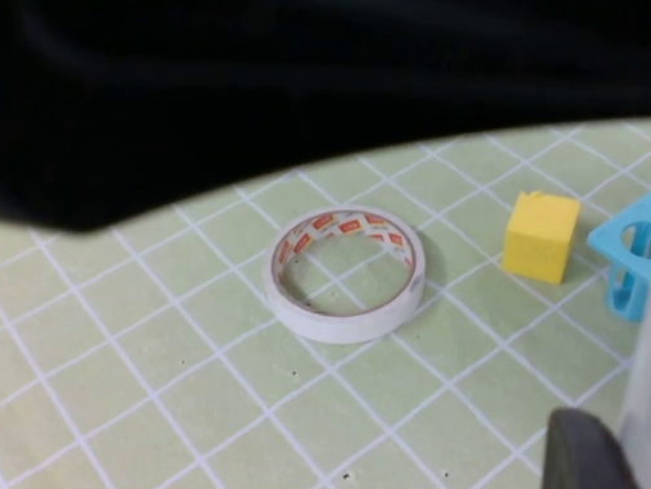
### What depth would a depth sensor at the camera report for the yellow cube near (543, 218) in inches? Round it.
18 in

